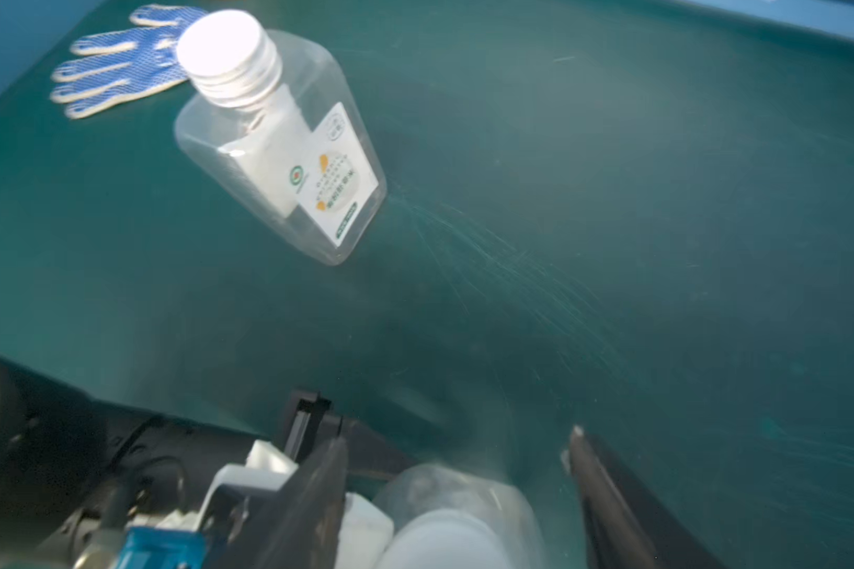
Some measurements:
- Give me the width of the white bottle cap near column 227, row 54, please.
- 43 mm.
